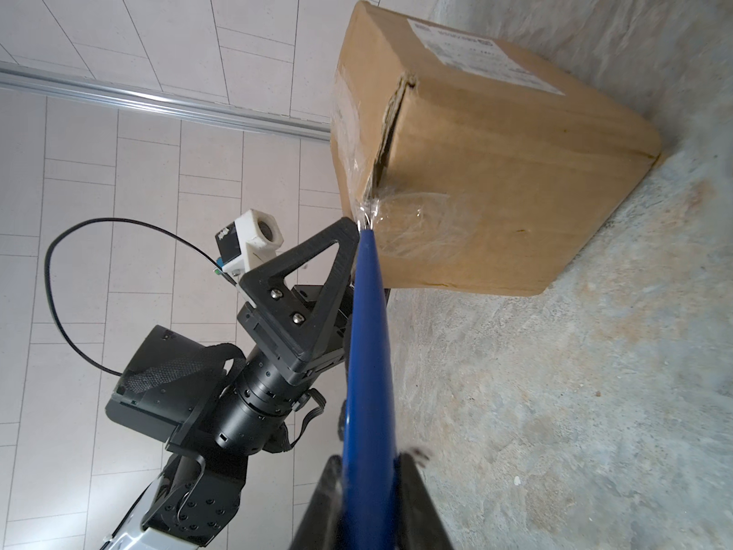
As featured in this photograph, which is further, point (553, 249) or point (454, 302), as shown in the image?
point (454, 302)

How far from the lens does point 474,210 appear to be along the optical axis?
0.602 ft

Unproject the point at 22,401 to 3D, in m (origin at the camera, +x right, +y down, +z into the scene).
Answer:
(-0.659, 0.224, 0.567)

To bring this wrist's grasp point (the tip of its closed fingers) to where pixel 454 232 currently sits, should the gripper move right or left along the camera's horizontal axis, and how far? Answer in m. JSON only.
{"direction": "right", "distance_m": 0.056}

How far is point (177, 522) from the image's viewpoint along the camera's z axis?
0.23 m

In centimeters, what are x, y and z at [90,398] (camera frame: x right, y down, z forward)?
(-55.3, 23.1, 59.5)

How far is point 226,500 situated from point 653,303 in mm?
331

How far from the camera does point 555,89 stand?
191mm

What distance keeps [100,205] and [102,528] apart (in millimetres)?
607

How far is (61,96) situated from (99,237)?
0.28m

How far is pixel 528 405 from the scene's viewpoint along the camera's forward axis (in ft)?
0.87

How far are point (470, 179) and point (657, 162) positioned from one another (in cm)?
12.0

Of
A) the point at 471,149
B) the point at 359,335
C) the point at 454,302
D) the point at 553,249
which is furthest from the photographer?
the point at 454,302

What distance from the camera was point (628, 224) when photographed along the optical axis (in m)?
0.20

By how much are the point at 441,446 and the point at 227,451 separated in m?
0.27

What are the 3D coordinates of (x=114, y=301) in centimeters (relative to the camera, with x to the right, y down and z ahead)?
(-52.3, 5.1, 63.3)

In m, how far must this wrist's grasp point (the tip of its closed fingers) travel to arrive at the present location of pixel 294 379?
0.12

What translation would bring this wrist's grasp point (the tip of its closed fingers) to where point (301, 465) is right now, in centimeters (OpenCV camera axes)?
(-14.4, 34.1, 57.2)

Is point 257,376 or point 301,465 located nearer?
point 257,376

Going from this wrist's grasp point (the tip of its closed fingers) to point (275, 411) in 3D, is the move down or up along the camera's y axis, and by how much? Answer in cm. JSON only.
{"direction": "down", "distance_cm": 4.8}

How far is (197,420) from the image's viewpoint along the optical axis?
0.24 m

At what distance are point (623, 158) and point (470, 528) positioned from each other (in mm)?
357

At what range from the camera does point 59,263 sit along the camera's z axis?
617 mm

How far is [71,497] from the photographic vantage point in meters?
0.56

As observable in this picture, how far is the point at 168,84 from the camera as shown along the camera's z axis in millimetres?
657

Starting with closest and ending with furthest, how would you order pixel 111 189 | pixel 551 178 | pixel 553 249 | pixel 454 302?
pixel 551 178 < pixel 553 249 < pixel 454 302 < pixel 111 189
